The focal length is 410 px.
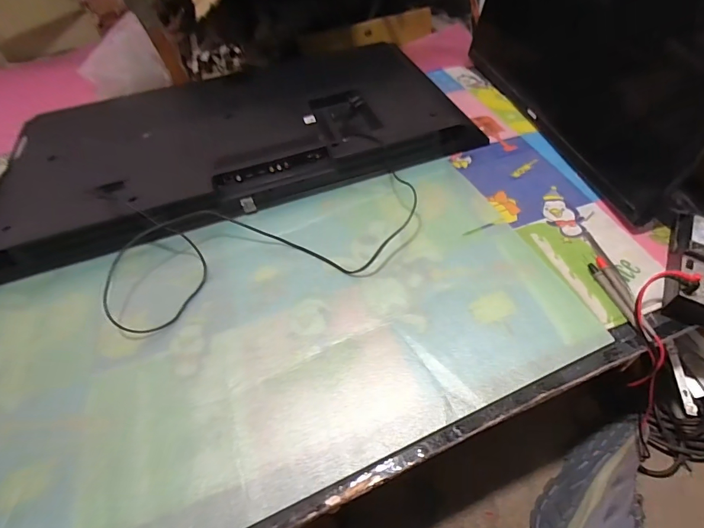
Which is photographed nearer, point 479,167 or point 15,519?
point 15,519

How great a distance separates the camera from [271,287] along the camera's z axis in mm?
633

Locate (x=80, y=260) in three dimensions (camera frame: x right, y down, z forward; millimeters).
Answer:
(-450, -7, 725)

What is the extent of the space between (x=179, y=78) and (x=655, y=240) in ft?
3.729

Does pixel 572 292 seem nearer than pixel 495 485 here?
Yes

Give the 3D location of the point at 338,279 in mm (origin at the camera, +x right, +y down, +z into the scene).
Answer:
(-17, 23, 626)

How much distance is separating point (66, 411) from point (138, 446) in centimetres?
13.9

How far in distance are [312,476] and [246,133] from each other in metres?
0.624

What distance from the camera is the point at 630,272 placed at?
563mm

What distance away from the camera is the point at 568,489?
1.947ft

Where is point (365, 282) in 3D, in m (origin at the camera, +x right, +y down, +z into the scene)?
(0.023, 0.027, 0.618)

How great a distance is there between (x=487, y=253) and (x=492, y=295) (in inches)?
3.04

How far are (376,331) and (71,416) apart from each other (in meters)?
0.421

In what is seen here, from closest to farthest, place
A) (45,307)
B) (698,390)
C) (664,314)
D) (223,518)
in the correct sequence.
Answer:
1. (223,518)
2. (664,314)
3. (698,390)
4. (45,307)

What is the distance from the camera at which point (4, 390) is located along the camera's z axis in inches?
24.11

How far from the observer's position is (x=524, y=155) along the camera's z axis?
0.758 meters

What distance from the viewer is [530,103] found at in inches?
33.22

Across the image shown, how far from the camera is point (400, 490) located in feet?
2.266

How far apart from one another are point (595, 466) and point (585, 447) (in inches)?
2.51

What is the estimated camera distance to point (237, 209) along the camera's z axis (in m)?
0.727

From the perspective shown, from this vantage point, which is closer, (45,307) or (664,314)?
(664,314)

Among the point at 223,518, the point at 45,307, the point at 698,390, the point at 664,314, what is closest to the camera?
the point at 223,518

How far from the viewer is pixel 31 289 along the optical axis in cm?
69.2
